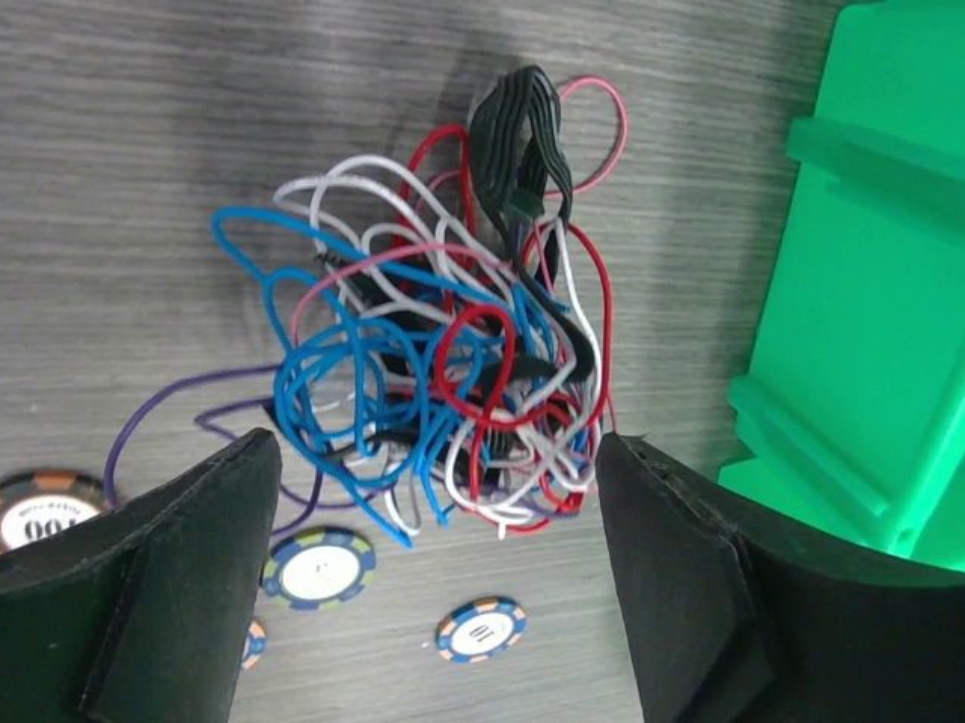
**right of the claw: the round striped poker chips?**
No

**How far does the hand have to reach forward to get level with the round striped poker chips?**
Roughly 0.4 inches

